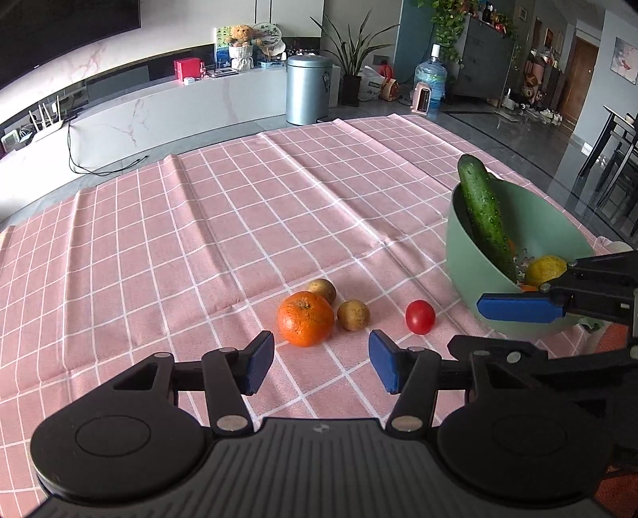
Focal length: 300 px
Input: Estimate the real-world distance between the cucumber seen at <483, 215> and the white cabinet seen at <180, 108>. (Unit: centimetres) A rough figure will do.
Output: ~159 cm
Input: distance from camera to the red tomato seen at <420, 317>? (Unit: centimetres) A rough figure will do.
Output: ~24 cm
Input: How far from the camera would you say the grey bin seen at <309, 90> is? (Unit: centimetres) A rough figure will do.
Output: ~141 cm
Input: So how far away from us is the cucumber seen at <483, 215> in this picture? (Unit: centimetres) A rough figure will do.
Output: ~26 cm
Input: Give an estimate of the distance between the grey bin seen at <309, 90> and the red tomato seen at <420, 317>. (Unit: centimetres) A rough figure will do.
Output: ~155 cm
Input: Depth comparison between the white cabinet seen at <180, 108> and the cloth seen at <199, 239>: which is farther?
Output: the white cabinet
